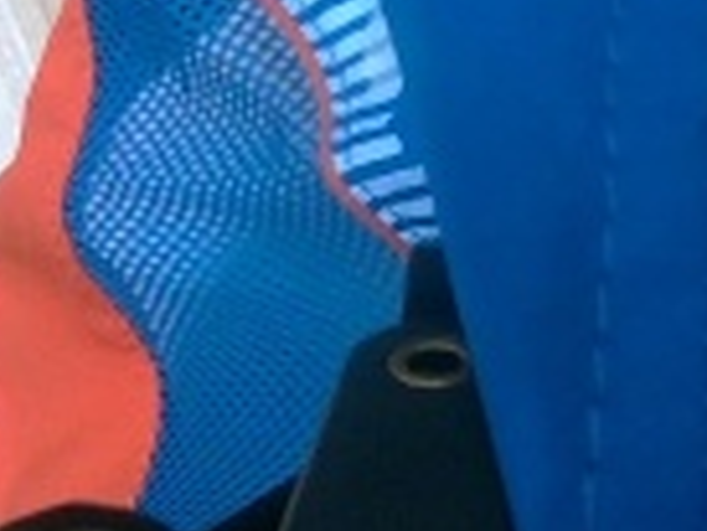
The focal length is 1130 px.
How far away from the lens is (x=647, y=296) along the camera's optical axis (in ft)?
0.23

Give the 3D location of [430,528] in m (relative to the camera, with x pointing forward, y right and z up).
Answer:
(0.065, 0.005, -0.015)

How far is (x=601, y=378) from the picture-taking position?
0.227 ft

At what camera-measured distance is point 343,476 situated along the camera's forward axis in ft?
0.23

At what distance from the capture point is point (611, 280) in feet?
0.23

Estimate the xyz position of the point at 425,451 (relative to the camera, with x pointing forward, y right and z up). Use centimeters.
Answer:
(7.2, 0.5, -1.1)

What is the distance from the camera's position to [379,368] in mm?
81

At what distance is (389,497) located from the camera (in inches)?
2.67

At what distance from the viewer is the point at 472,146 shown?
0.08 metres

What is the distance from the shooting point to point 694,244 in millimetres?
71

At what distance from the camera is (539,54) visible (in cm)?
7.8
